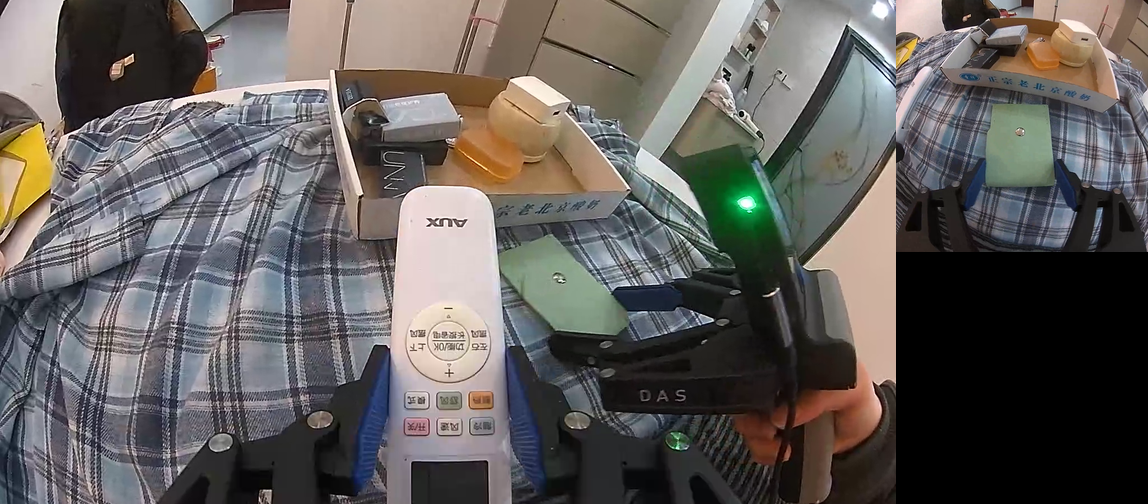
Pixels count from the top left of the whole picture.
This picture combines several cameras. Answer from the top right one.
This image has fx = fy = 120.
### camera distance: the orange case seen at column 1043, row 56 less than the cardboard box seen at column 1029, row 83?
no

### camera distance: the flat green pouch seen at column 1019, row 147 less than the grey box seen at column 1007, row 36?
yes

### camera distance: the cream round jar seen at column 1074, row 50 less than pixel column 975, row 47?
yes

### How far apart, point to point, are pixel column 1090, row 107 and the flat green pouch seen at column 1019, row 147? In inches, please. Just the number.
4.3

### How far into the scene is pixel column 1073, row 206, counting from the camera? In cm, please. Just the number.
6.2

